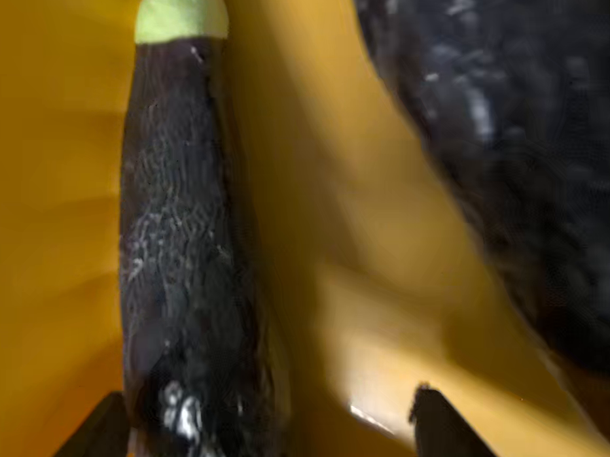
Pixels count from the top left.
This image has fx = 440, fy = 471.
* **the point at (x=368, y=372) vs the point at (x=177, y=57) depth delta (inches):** 1
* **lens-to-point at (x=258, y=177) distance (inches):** 5
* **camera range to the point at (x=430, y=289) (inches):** 5
